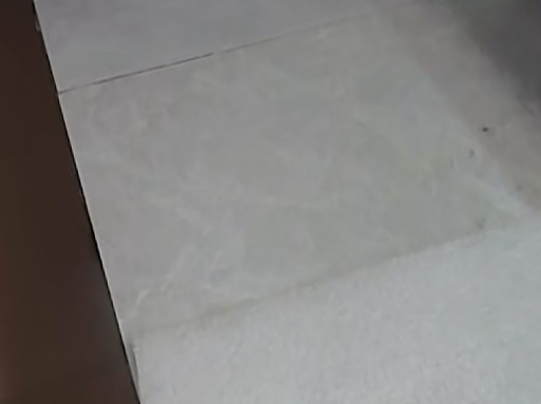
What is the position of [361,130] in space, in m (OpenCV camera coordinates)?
(0.050, -0.039, 0.374)

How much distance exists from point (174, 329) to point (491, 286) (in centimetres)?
14.2

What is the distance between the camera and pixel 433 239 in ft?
1.073

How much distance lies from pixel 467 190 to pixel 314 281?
0.097m

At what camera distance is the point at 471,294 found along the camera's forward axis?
30.8 centimetres

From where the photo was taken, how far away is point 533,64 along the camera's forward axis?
411mm

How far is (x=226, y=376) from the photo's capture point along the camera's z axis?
0.933ft

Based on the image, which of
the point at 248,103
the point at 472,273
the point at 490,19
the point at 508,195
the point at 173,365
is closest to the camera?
the point at 173,365

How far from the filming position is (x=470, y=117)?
0.380 meters

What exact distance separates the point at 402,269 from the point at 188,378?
0.108 m

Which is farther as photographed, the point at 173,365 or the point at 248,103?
the point at 248,103

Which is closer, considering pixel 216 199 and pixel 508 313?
pixel 508 313

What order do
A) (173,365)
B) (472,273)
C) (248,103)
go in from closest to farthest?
1. (173,365)
2. (472,273)
3. (248,103)

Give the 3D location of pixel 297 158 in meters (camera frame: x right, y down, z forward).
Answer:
(0.014, -0.023, 0.362)

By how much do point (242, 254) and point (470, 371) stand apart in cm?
11.2

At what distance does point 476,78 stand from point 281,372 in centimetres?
21.6

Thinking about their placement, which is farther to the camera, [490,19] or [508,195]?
[490,19]

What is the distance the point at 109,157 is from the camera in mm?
361

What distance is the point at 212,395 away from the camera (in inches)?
10.99

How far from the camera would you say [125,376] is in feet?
3.756

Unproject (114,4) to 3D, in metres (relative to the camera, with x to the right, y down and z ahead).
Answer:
(-0.103, -0.131, 0.444)

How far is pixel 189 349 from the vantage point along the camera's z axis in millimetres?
291

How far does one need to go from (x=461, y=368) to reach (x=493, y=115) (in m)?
0.157
